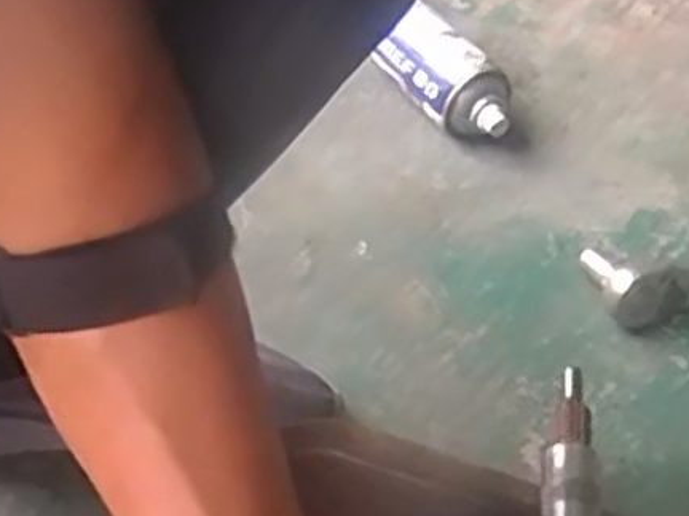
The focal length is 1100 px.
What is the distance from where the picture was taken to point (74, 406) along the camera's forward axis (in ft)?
1.088

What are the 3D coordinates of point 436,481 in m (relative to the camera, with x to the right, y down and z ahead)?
(0.044, 0.106, 0.517)

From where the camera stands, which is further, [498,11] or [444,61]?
[498,11]

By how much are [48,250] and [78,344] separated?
0.094 ft

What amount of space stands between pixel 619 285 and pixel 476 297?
0.317 ft

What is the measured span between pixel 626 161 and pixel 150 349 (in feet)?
1.944

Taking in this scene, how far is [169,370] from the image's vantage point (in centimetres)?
32.0

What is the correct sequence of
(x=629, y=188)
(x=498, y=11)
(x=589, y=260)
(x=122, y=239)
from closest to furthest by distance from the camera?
(x=122, y=239)
(x=589, y=260)
(x=629, y=188)
(x=498, y=11)

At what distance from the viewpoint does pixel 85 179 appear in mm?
310

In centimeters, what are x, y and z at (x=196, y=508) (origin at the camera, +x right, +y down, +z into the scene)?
(-4.2, 7.2, 32.1)

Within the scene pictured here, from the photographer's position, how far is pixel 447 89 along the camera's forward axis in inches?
32.42

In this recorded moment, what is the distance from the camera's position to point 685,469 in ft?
2.078

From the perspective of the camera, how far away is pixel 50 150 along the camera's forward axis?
0.310 m

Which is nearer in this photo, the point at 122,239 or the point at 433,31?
the point at 122,239

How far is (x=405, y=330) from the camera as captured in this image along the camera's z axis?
720 mm

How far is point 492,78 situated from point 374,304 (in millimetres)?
204

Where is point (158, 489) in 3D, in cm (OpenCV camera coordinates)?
(-5.3, 6.7, 32.3)

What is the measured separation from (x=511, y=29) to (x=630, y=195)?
22.3 cm

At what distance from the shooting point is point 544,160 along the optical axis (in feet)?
2.727

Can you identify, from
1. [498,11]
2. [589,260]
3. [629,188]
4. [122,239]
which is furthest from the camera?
[498,11]

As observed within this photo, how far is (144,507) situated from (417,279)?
0.443m

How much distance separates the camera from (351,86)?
0.909 m

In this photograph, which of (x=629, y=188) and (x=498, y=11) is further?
(x=498, y=11)
